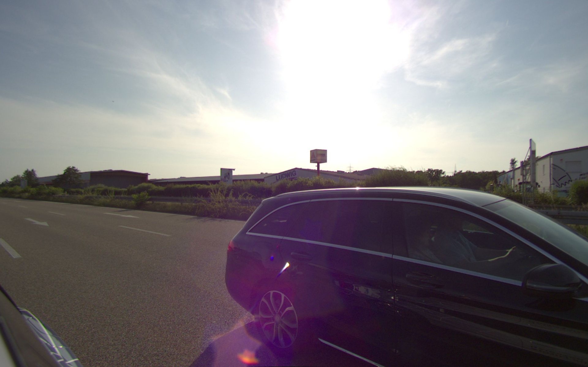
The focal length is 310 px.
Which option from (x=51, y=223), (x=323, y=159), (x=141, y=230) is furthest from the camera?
(x=323, y=159)

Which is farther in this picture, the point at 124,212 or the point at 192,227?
the point at 124,212

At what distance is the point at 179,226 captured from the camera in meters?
11.7

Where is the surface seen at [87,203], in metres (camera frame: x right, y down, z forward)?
(-18.75, 1.91, 28.40)

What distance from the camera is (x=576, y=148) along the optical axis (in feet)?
114

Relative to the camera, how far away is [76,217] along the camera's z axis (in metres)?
16.2

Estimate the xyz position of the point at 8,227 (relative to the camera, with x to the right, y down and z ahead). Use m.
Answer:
(-11.21, 1.75, 12.18)

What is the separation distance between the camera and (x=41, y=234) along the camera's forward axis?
33.2 ft

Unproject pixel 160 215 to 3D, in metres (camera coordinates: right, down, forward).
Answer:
(-7.05, 1.74, 16.65)

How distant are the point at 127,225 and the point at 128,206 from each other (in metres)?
11.2

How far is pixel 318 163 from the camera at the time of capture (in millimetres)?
49559

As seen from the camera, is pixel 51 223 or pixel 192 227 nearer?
pixel 192 227

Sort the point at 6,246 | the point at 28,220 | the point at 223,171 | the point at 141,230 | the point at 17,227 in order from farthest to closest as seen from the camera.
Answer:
the point at 223,171
the point at 28,220
the point at 17,227
the point at 141,230
the point at 6,246

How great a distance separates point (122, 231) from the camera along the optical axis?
10.5 metres

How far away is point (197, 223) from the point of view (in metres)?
12.6

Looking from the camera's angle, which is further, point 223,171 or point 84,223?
point 223,171

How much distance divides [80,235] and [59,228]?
2700 mm

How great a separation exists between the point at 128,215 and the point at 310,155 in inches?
1427

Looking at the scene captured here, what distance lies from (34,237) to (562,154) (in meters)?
47.4

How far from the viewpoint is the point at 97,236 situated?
9712 millimetres

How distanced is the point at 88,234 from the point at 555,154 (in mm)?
45730

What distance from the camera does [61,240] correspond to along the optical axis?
895 cm

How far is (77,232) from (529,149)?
21.6 metres
